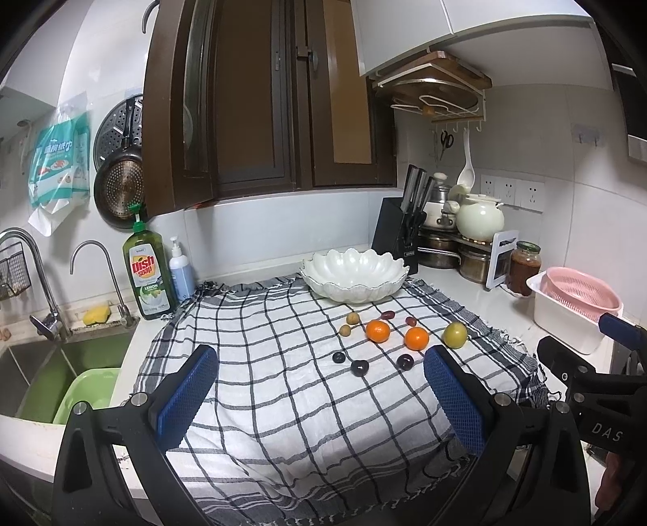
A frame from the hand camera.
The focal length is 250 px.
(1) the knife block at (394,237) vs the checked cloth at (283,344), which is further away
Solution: The knife block.
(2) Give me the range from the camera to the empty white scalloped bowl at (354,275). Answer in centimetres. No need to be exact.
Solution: 75 cm.
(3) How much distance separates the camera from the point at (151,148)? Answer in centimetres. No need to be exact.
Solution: 32 cm.
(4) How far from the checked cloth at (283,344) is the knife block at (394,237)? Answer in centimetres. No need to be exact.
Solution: 45 cm.
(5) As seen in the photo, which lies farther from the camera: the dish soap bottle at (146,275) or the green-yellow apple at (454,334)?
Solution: The dish soap bottle.
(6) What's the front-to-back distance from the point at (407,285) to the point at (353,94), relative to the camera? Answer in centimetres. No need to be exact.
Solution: 11 cm.
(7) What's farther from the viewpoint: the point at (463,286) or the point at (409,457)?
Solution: The point at (463,286).
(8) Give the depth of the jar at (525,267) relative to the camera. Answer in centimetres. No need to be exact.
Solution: 54 cm.
